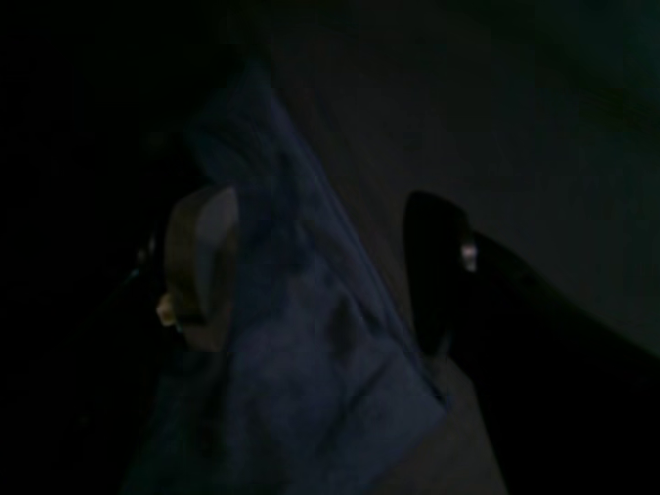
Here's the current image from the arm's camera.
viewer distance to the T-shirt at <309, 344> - 201 mm
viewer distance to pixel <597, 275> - 258 mm
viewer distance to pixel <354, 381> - 215 mm
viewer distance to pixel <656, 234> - 266 mm
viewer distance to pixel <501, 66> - 204 mm
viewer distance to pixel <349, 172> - 189 mm
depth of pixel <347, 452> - 224 mm
